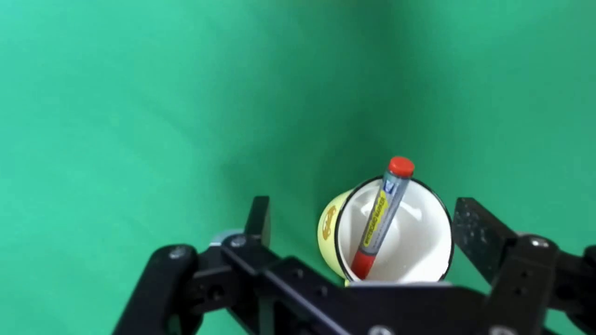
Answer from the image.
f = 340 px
Please report the distance between the lens and the red marker located at [380, 216]. Measure in mm. A rough figure will do. Say it as you would aloud. Answer: Two hundred fifty-seven millimetres.
Could you check which is nearer to the camera, the spot at [101, 289] or the spot at [478, 164]? Answer: The spot at [101, 289].
is the spot at [240, 58] nearer to camera compared to the spot at [541, 39] Answer: Yes.
Which of the spot at [496, 254] and the spot at [531, 36] is the camera farther from? Answer: The spot at [531, 36].
